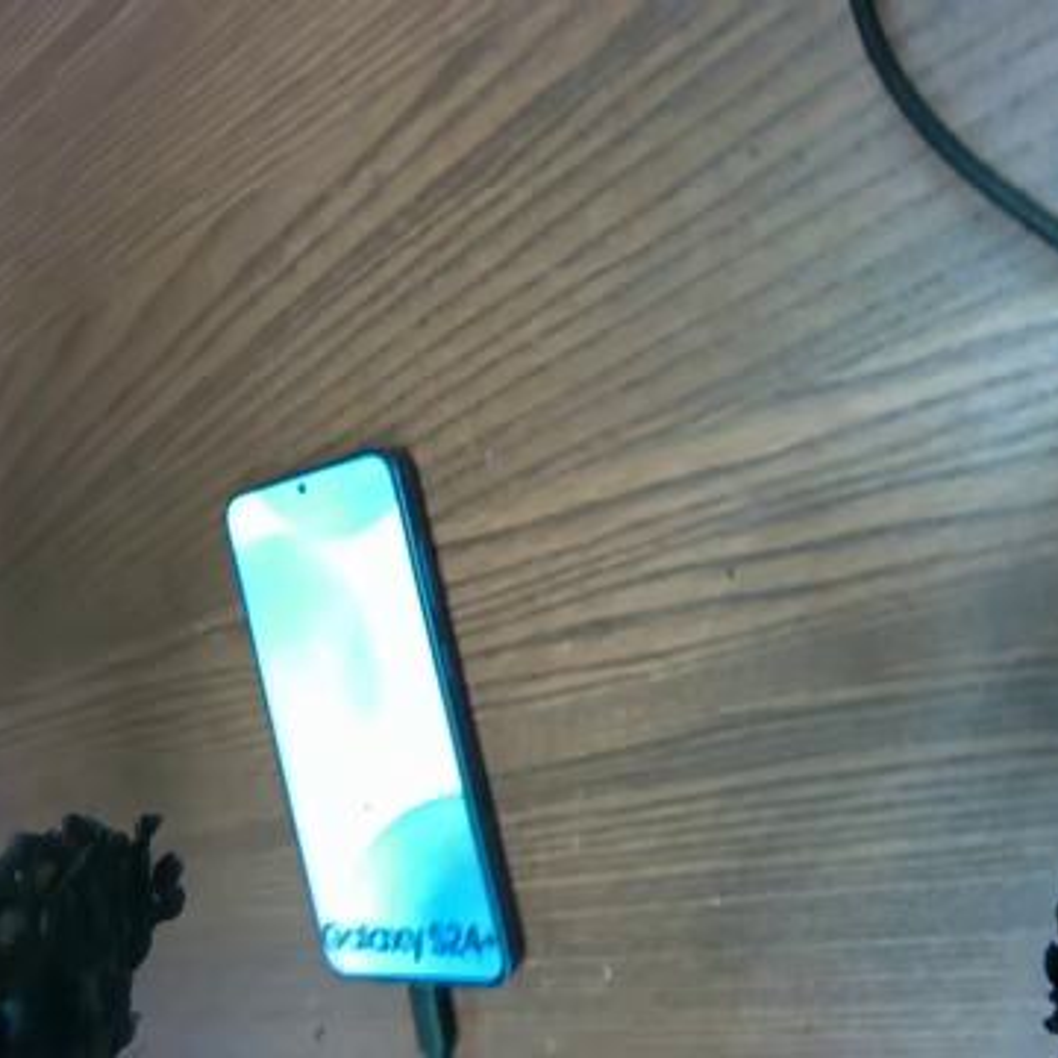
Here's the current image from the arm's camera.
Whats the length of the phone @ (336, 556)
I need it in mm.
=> 159 mm
